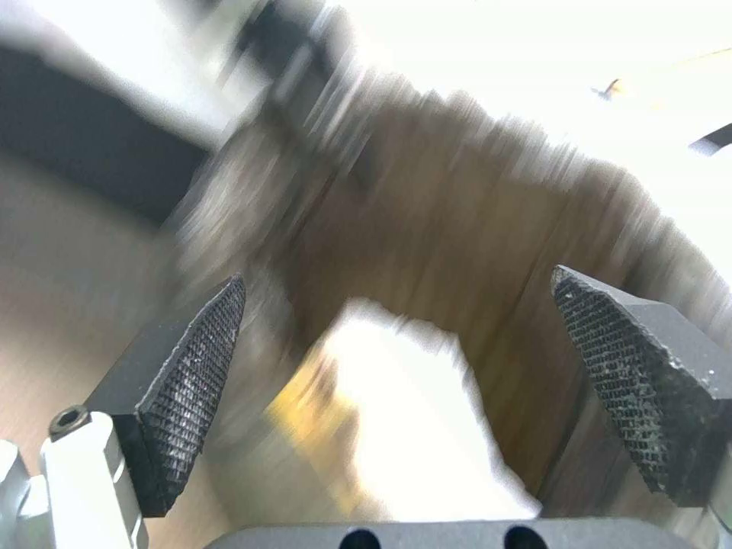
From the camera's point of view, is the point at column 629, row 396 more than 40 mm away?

yes

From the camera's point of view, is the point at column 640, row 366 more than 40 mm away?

yes

